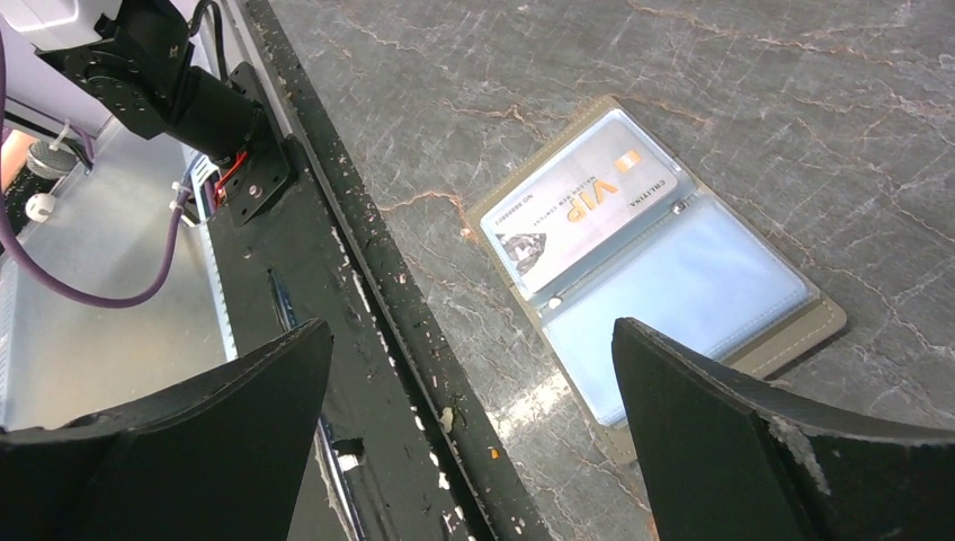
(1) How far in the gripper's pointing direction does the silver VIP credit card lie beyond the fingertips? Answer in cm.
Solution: 10.3
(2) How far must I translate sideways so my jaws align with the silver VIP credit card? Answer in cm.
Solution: 6.2 right
